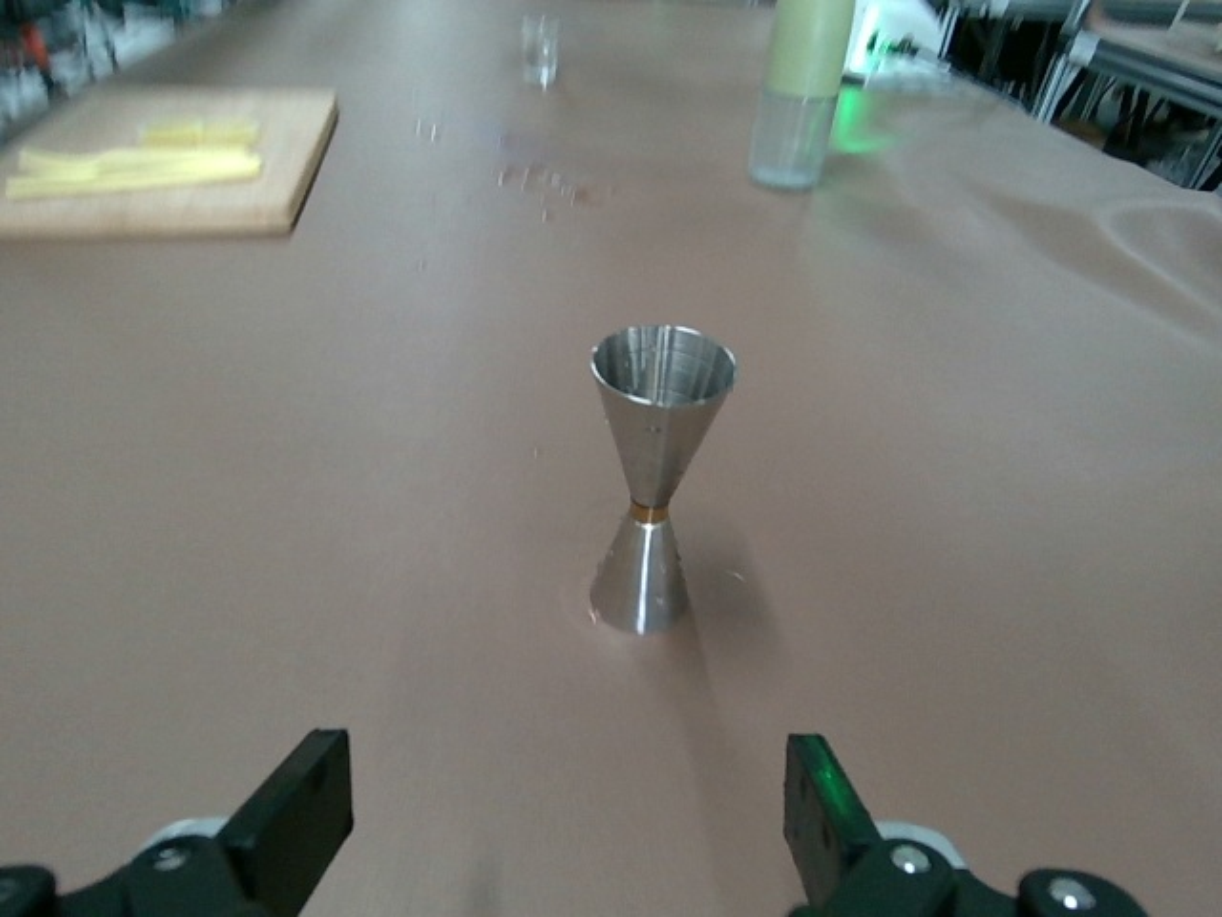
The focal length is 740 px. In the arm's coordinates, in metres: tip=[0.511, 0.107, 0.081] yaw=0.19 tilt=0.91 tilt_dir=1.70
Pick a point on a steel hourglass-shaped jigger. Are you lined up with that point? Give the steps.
Steel hourglass-shaped jigger: at (653, 480)
Going straight down, the gripper lands at: (567, 881)
Offset right in the image ~ 0.024 m
Offset up in the image ~ 0.103 m
Image right, in the arm's axes = (cos(yaw), sin(yaw)) = (cos(0.19), sin(0.19)) = (0.982, 0.189)
Image up, in the arm's axes = (-sin(yaw), cos(yaw)) = (-0.189, 0.982)
Move = offset right * image right + offset up * image up = 0.024 * (0.982, 0.189) + 0.103 * (-0.189, 0.982) = (0.004, 0.106) m
Goal = tip + move = (0.511, 0.107) + (0.004, 0.106) = (0.515, 0.213) m
Length of the move = sqrt(0.004**2 + 0.106**2) = 0.106 m
Lined up (within 0.02 m)? 0.106 >= 0.02, so no
